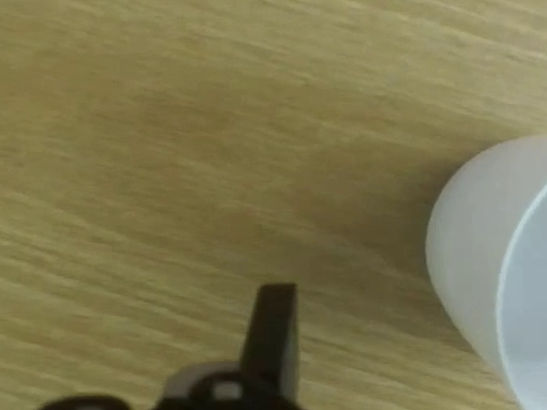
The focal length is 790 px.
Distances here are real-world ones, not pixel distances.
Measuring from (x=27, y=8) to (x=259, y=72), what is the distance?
0.215 feet

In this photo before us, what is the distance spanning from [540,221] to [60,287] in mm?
143

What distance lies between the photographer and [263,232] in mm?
235

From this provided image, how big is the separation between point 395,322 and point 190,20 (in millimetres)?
108

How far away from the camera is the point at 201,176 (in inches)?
9.18

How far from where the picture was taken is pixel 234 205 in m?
0.234

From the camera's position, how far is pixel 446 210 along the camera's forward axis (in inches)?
8.51

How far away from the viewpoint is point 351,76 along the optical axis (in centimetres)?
23.0

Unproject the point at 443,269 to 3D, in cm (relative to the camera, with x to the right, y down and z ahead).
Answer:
(4.6, 1.7, 20.8)

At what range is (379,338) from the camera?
9.39 inches

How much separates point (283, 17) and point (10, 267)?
0.348ft

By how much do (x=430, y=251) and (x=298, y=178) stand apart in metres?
0.045

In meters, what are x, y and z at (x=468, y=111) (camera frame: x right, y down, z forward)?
(0.059, -0.028, 0.231)

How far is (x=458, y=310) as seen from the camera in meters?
0.196

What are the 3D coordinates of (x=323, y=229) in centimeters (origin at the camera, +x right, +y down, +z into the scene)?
(1.5, 0.7, 23.5)

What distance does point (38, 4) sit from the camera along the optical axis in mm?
228

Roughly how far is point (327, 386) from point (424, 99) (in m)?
0.093

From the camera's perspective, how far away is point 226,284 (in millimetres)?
237
